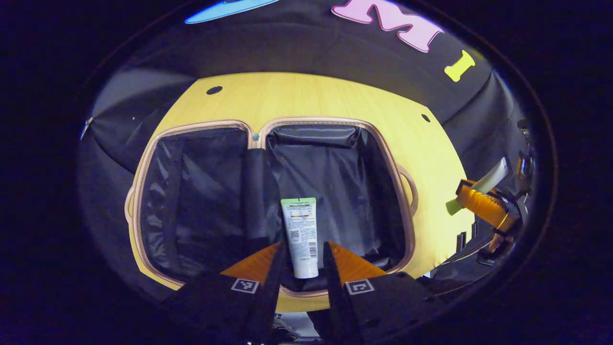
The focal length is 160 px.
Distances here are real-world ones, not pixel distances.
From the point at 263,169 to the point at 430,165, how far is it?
499 mm

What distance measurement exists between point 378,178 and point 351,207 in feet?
0.26

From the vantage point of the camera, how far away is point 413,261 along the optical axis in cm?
24.0

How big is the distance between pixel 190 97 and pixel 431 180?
2.661 ft

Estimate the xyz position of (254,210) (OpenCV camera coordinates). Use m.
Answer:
(-0.065, 0.051, 0.183)

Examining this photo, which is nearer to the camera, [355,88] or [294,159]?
[294,159]

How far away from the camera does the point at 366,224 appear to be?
24.5 cm

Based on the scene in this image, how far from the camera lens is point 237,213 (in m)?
0.21

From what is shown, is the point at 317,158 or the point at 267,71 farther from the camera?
the point at 267,71

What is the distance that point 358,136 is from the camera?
289 millimetres

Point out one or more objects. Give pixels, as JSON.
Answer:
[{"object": "suitcase", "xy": [144, 158]}]

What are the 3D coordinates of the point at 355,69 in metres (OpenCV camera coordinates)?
(0.169, -0.410, 0.387)

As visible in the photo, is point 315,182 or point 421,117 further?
point 421,117

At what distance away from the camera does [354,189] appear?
0.27 meters

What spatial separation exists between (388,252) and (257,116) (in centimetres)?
42.1

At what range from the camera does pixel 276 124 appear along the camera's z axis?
248 mm

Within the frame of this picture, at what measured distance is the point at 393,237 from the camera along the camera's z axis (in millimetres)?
208

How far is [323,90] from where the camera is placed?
16.13 inches
